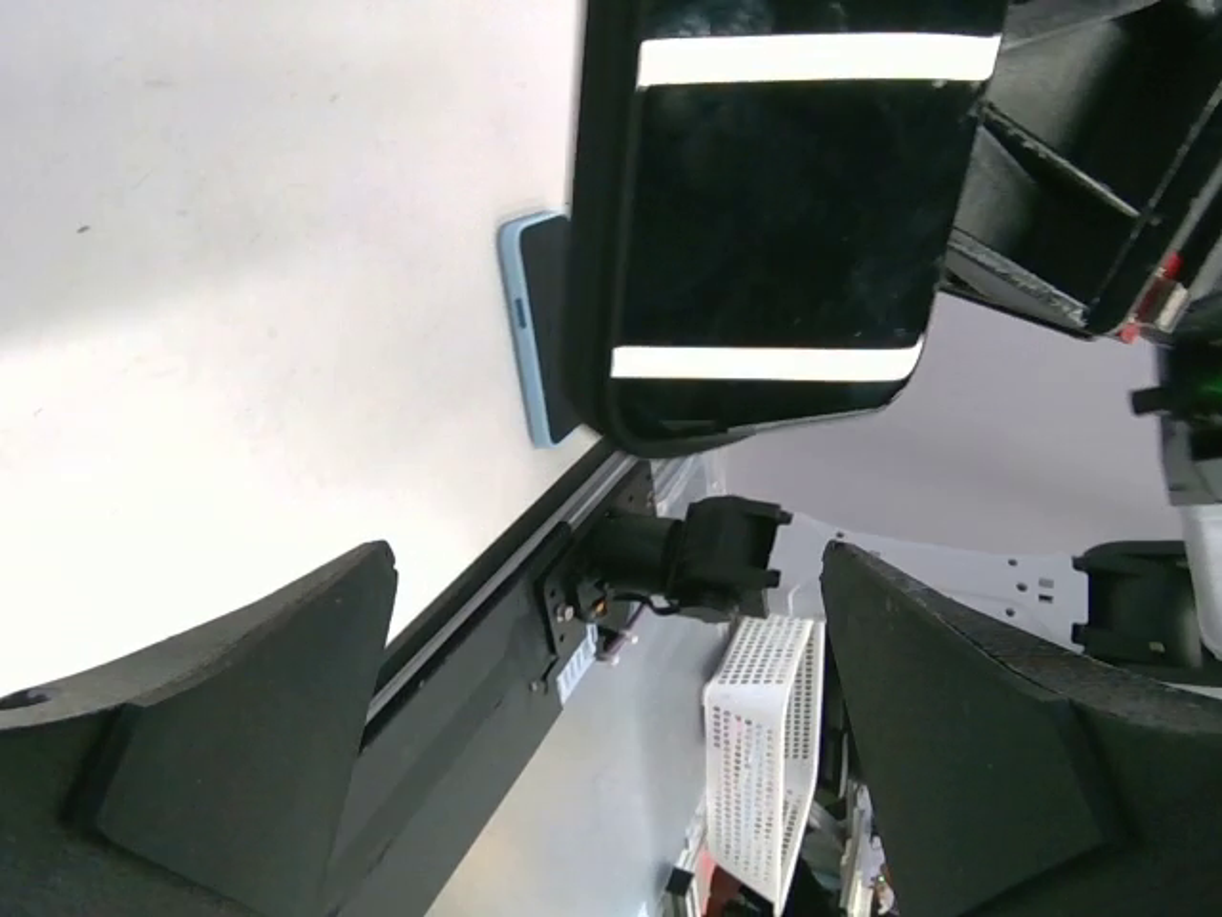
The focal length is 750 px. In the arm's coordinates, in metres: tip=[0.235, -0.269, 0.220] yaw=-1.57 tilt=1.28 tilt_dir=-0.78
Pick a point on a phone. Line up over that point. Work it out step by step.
Phone: pixel (531, 243)
Where the gripper would land: (7, 493)
Offset right in the picture ≈ 0.288 m
Offset up in the picture ≈ 0.115 m
Picture right, in the arm's axes = (cos(yaw), sin(yaw)) = (cos(-1.57), sin(-1.57)) = (0.001, -1.000)
Picture up, in the arm's axes = (-sin(yaw), cos(yaw)) = (1.000, 0.001)
Move = offset right × picture right + offset up × picture up = 0.288 × (0.001, -1.000) + 0.115 × (1.000, 0.001) = (0.115, -0.288) m
New position = tip + move = (0.235, -0.269) + (0.115, -0.288) = (0.350, -0.557) m
Distance to move = √(0.115² + (-0.288)²) = 0.310 m
Lined up already (within 0.02 m)? 0.310 ≥ 0.02, so no
